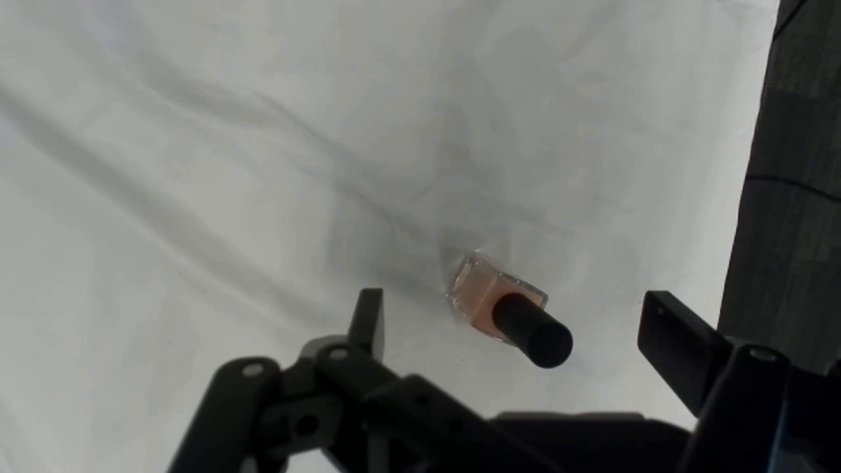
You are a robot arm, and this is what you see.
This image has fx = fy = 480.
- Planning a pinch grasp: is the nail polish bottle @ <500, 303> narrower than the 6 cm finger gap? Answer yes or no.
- Yes.
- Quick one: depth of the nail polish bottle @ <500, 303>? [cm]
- It's 20.5 cm away.
